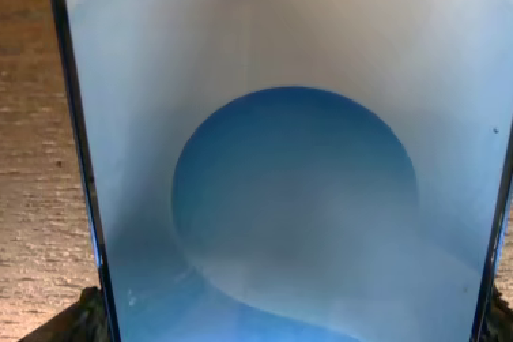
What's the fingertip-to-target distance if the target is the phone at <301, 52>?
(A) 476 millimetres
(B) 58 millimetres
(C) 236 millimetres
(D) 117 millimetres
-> (B)
